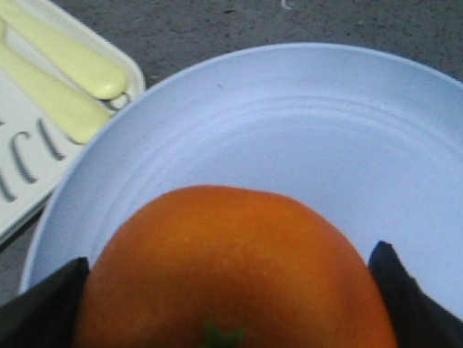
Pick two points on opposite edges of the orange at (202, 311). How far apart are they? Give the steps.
Real size: about 6.4 cm
Edges: (79, 311), (386, 311)
Size in pixels = 386 - 79 = 307 px
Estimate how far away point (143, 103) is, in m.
0.203
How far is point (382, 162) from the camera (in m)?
0.220
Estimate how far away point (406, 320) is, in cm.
9.2
